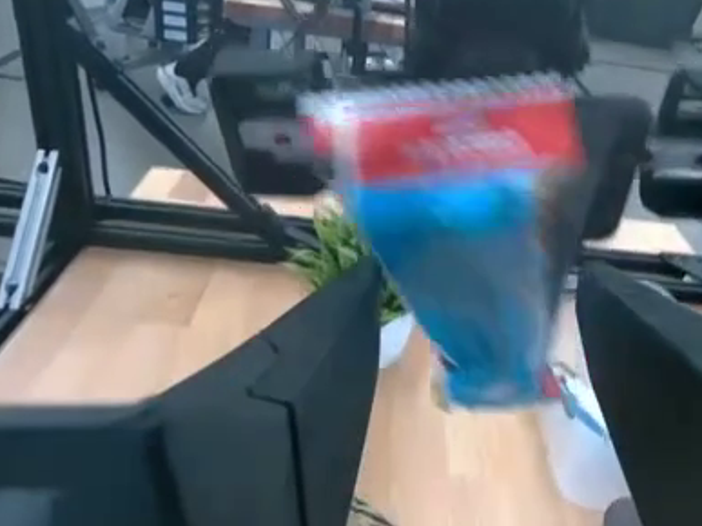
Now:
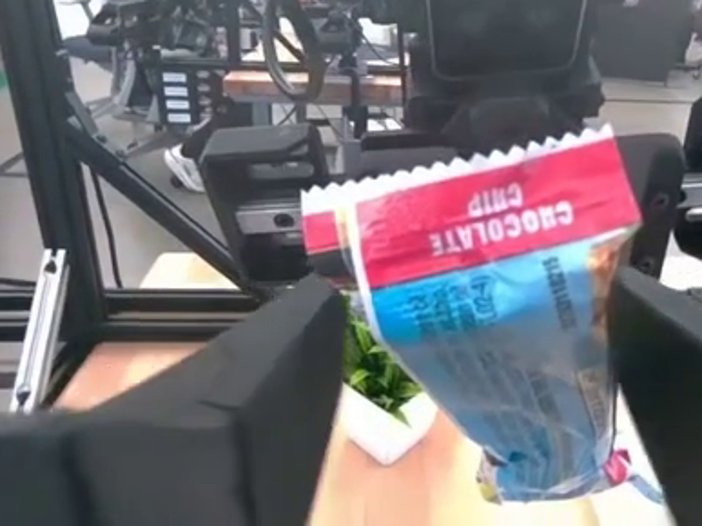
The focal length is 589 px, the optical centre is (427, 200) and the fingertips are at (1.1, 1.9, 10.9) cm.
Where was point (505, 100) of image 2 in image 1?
[499, 49]
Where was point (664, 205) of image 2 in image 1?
[629, 162]
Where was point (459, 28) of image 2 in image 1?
out of view
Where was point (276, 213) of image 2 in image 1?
[276, 132]
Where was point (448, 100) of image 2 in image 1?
[447, 44]
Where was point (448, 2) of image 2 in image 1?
out of view
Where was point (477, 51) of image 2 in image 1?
[479, 1]
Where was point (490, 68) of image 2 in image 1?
[489, 18]
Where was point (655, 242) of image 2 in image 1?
[616, 194]
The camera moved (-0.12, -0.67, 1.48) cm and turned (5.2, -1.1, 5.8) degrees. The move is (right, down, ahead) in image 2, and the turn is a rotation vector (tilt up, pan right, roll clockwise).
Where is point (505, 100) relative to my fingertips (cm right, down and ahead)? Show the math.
Match in image 1: (499, 49)
Lens distortion: small
Without the rotation = (499, 49) rotated by (-5.2, 1.1, -5.8) degrees = (496, 98)
Parallax in x = 496 − 505 = -9 px, too small to triangulate
Estimated depth ≈ 18.4 cm
Right of the camera = (x − centre x) × depth / focal length = (505 − 427) × 18.4 / 589 = 2.4 cm
Down from the camera = (y − centre y) × depth / focal length = (100 − 200) × 18.4 / 589 = -3.1 cm
Offset = (right, down, depth) − fingertips = (2.4, -3.1, 18.4) − (1.1, 1.9, 10.9) = (1.3, -5.0, 7.5) cm
Between the fingers? no
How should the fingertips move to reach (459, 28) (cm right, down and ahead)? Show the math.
Match in image 1: out of view, so can't triangulate
Estimated depth ≈ 17.0 cm
Right of the camera = (x − centre x) × depth / focal length = (459 − 427) × 17.0 / 589 = 0.9 cm
Down from the camera = (y − centre y) × depth / focal length = (28 − 200) × 17.0 / 589 = -5.0 cm
Offset = (right, down, depth) − fingertips = (0.9, -5.0, 17.0) − (1.1, 1.9, 10.9) = (-0.2, -6.9, 6.1) cm
Between the fingers? no
